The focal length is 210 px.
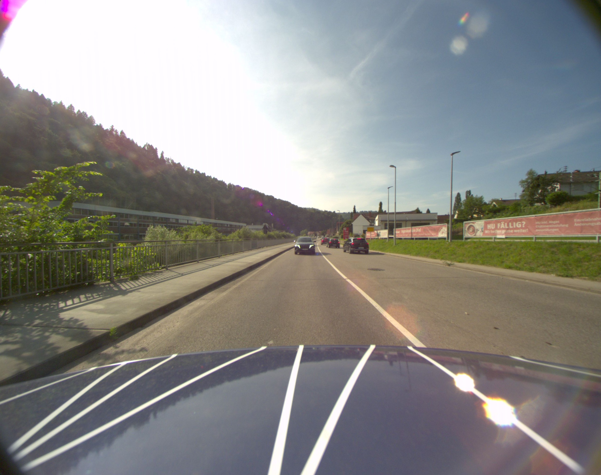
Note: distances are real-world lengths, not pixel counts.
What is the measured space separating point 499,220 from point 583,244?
14.1 ft

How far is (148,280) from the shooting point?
701 cm

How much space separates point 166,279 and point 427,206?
179ft

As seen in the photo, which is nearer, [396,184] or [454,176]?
[454,176]

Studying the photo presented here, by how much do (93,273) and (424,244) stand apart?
17.1m

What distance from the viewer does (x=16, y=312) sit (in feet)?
13.2

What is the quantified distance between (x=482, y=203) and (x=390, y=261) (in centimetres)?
8959

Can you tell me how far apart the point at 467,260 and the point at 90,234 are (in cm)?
1349

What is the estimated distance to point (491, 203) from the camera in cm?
6628

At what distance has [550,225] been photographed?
897 centimetres

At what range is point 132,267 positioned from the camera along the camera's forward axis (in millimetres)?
7596

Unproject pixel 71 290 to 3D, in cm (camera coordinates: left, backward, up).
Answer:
(594, -544, -132)

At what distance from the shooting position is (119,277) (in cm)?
656

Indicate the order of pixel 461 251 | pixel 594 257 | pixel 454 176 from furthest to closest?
pixel 454 176 → pixel 461 251 → pixel 594 257

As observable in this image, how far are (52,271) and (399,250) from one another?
1463 centimetres

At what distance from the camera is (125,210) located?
60392 millimetres

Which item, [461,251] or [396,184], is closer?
[461,251]

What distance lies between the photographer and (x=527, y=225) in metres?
9.86

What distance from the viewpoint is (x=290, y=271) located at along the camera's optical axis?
33.6 feet

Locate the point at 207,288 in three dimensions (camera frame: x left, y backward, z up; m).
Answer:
(2.80, -6.28, -1.46)

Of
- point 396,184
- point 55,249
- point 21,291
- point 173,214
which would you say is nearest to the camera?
point 21,291

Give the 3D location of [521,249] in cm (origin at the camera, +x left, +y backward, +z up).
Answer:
(-924, -886, -39)

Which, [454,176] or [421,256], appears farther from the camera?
[454,176]
